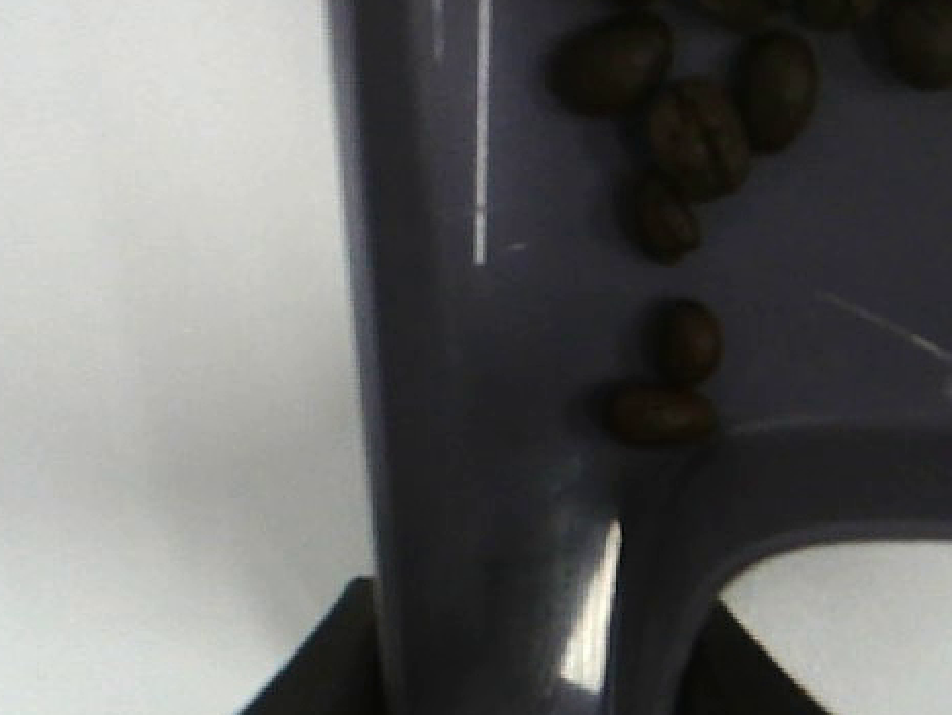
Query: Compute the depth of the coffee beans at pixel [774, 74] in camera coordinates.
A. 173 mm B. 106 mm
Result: B. 106 mm
